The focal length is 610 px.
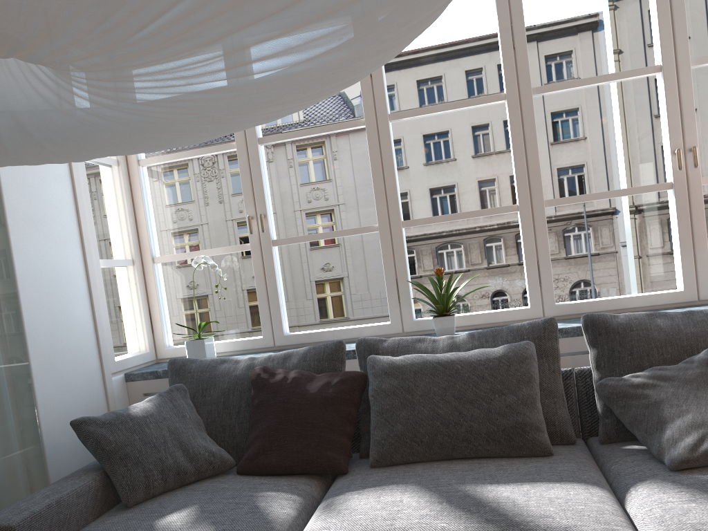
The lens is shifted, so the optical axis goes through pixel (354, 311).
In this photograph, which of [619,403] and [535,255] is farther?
[535,255]

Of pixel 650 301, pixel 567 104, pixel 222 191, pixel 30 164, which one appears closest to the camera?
pixel 30 164

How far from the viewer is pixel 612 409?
2.16 metres

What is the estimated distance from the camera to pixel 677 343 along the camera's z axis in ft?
7.30

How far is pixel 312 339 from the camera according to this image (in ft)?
10.5

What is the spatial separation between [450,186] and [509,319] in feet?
184

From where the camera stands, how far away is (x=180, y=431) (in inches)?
94.5

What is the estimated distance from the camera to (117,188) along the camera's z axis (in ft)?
66.5

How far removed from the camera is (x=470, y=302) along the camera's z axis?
5731cm

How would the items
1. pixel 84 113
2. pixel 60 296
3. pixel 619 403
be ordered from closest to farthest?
pixel 84 113, pixel 619 403, pixel 60 296

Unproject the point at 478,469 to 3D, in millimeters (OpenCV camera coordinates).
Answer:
(424, 538, 2078)

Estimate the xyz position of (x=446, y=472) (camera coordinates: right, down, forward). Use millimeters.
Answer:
(318, 551, 2089)

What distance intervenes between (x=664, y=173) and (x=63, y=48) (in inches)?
2098

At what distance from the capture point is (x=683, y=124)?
2.77m

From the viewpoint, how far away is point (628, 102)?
1877 inches

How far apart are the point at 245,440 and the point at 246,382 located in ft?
0.78

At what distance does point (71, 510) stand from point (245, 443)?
68cm

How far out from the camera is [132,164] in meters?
3.31

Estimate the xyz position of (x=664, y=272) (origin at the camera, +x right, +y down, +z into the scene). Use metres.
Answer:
(24.15, -3.06, 47.50)

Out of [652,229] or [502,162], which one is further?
[502,162]

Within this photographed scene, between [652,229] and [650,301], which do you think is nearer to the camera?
[650,301]

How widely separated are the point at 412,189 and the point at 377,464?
2280 inches

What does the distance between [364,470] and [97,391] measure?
138cm
